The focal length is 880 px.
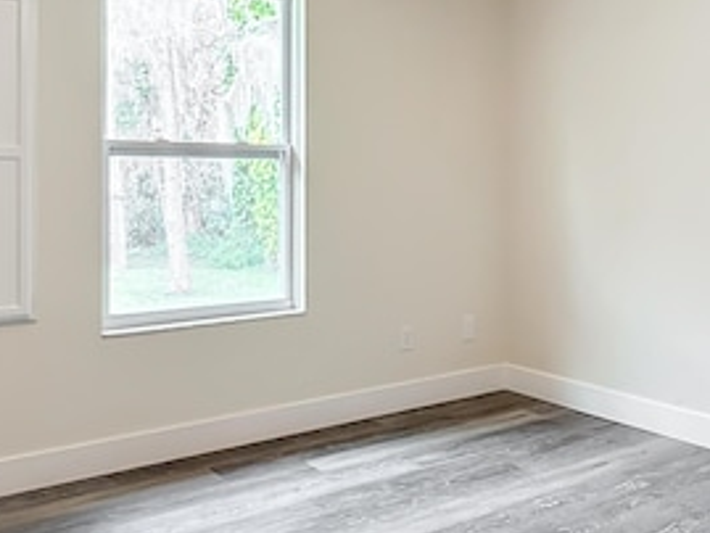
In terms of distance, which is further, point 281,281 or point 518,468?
point 281,281

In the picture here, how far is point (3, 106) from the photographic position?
11.5 feet

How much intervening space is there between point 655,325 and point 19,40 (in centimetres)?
296

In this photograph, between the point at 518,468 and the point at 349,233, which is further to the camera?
the point at 349,233

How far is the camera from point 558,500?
332 cm

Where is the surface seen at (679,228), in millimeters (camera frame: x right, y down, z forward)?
(1487, -173, 3879)

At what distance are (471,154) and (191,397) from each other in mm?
1871

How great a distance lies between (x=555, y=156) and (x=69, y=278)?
2.38 meters

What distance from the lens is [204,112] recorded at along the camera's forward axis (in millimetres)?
4052

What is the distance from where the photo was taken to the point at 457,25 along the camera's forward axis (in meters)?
4.59

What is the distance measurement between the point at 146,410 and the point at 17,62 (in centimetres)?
150

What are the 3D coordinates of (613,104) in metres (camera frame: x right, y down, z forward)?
(1.27, -0.79, 4.14)

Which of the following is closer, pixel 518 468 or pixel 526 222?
pixel 518 468

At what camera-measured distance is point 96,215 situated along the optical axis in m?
3.76

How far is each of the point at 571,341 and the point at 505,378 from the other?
539mm

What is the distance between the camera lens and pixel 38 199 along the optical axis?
3.63 m

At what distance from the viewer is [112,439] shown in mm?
3877

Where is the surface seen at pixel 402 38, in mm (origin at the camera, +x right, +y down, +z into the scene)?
(250, -1167, 4421)

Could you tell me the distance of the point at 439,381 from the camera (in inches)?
185

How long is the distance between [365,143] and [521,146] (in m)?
0.93

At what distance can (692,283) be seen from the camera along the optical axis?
12.6ft
